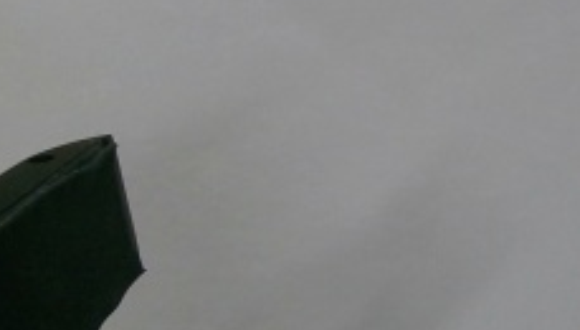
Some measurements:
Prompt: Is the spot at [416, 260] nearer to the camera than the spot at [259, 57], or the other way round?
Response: The spot at [416, 260]

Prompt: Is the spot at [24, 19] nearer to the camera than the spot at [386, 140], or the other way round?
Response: The spot at [386, 140]

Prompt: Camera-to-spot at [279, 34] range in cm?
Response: Roughly 23.6 centimeters

